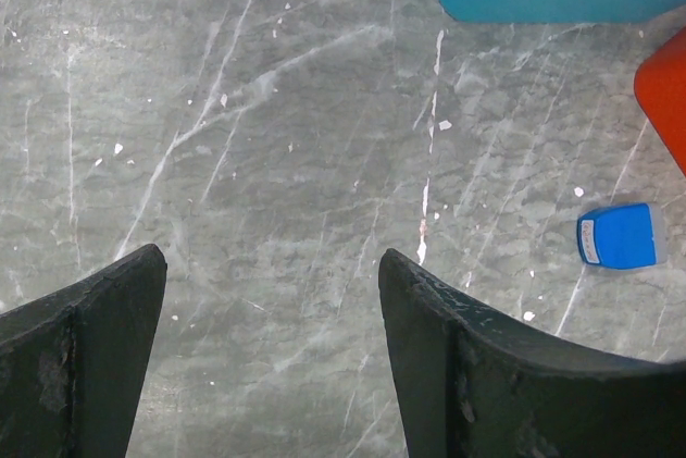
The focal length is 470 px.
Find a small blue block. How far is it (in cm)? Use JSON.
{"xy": [619, 230], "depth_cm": 31.1}
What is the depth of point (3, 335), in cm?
7.6
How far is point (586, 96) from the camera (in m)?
0.333
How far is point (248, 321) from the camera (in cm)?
27.9
